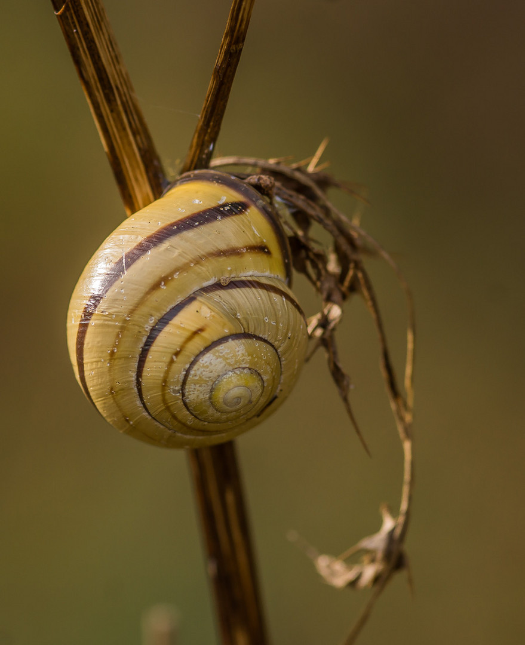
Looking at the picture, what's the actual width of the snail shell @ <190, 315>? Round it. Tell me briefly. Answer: About 2 centimetres across.
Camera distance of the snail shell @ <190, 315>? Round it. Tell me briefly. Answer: About 5 centimetres from the camera.
